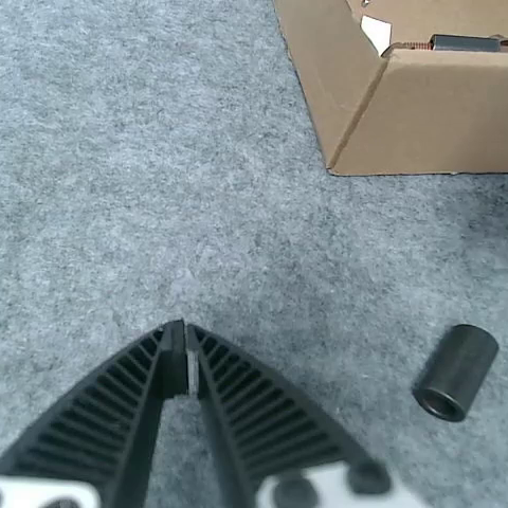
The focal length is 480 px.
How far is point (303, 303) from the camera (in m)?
0.173
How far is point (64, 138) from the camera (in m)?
0.191
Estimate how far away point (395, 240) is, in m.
0.190
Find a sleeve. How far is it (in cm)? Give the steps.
Position in the image: (454, 373)
Edges: (433, 414), (476, 327)
Apparent size = √((476 − 433)² + (414 − 327)²) = 97 px
True size ≈ 3.4 cm
Distance = focal length × true size / apparent size = 480 × 3.4 / 97 = 16.8 cm
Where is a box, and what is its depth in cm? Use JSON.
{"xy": [428, 101], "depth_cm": 17.3}
